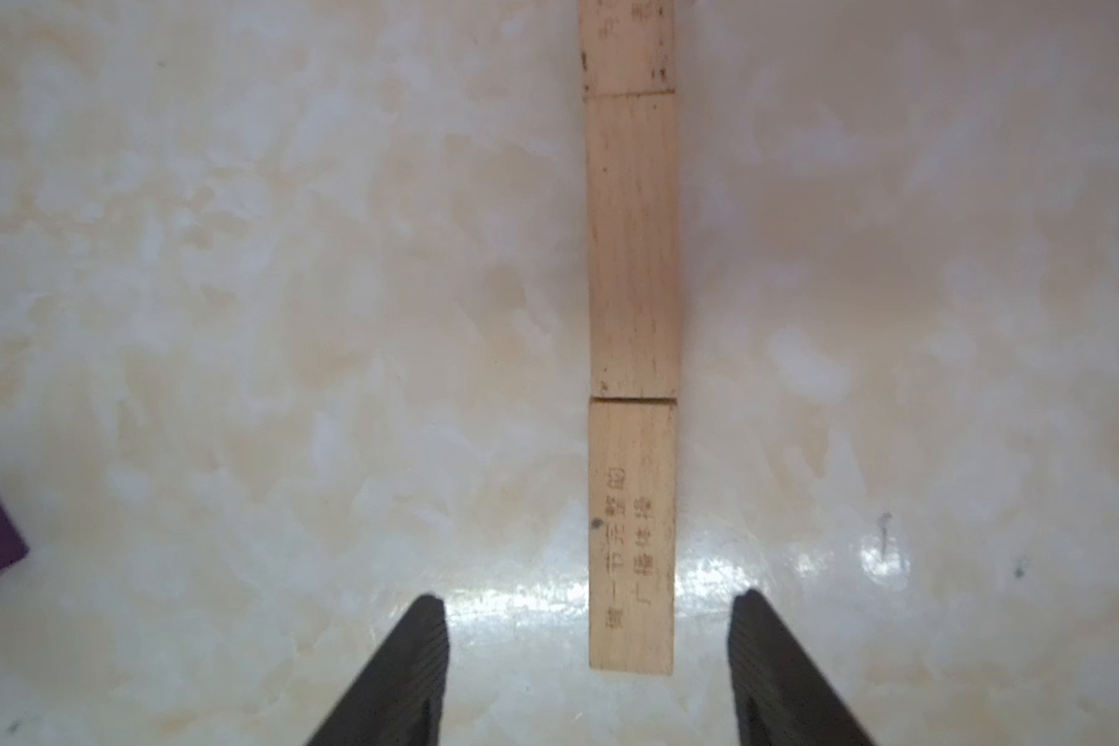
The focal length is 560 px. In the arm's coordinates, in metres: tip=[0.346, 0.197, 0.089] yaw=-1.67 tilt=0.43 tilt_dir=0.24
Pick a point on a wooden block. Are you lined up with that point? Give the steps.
Wooden block: pixel (631, 426)
Spot straight below the gripper: (614, 488)
Offset right in the image: about 0.004 m
Offset up in the image: about 0.017 m
Image right, in the arm's axes = (cos(yaw), sin(yaw)) = (cos(-1.67), sin(-1.67)) = (-0.099, -0.995)
Image up, in the arm's axes = (-sin(yaw), cos(yaw)) = (0.995, -0.099)
Move = offset right * image right + offset up * image up = 0.004 * (-0.099, -0.995) + 0.017 * (0.995, -0.099) = (0.017, -0.006) m
New position = tip + move = (0.346, 0.197) + (0.017, -0.006) = (0.363, 0.191) m
Distance to move = sqrt(0.017^2 + (-0.006)^2) = 0.018 m
Lined up (within 0.02 m)? 0.018 < 0.02, so yes
